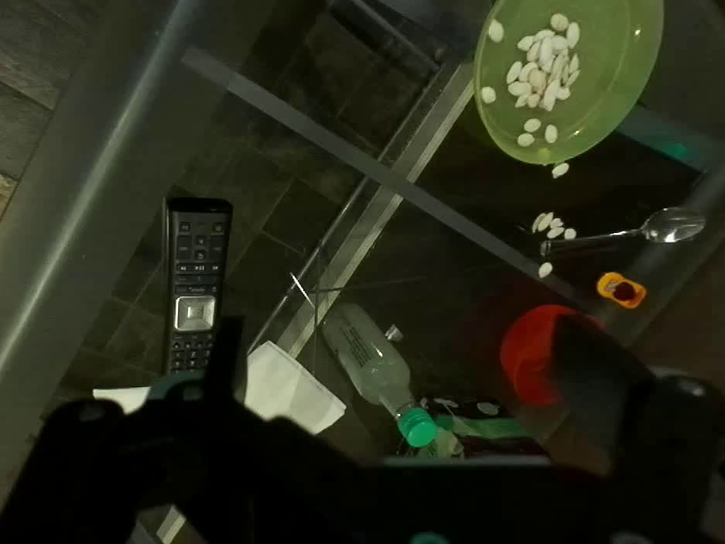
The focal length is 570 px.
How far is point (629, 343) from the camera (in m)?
0.725
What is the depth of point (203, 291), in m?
0.482
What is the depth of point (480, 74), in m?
0.476
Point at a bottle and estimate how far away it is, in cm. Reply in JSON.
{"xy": [374, 367], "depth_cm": 47.5}
